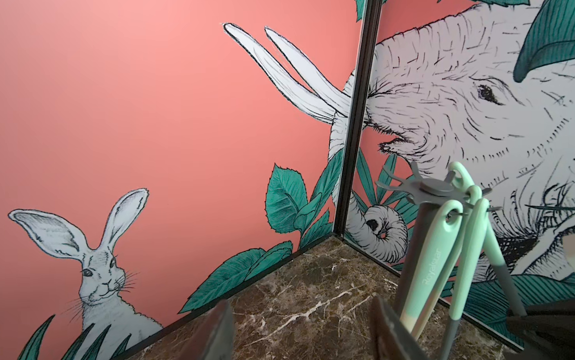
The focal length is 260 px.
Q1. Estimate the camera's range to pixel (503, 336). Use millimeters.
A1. 639 mm

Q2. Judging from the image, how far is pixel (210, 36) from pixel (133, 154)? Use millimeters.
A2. 234 mm

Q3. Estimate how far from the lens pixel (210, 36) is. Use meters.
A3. 0.469 m

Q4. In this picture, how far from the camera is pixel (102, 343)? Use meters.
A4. 0.506 m

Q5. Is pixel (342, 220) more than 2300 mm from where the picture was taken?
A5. Nope

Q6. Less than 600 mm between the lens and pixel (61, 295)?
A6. Yep

